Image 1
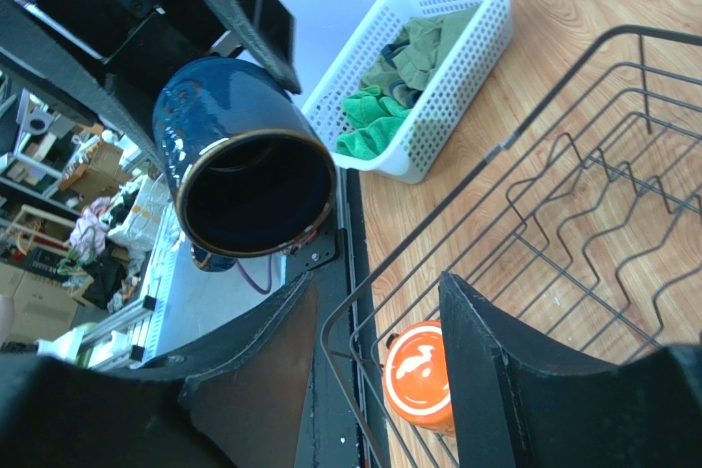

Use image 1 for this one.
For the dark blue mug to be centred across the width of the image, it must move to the right.
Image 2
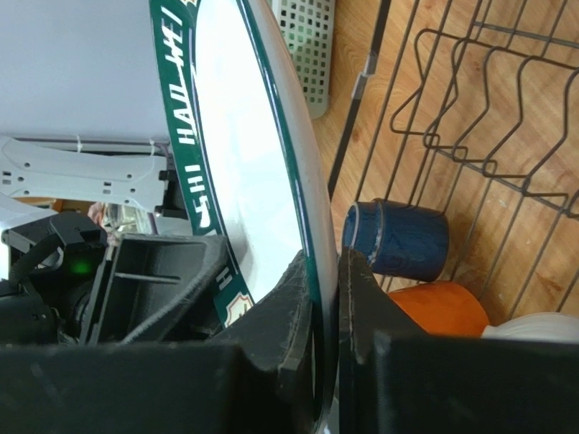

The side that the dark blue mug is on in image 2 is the right.
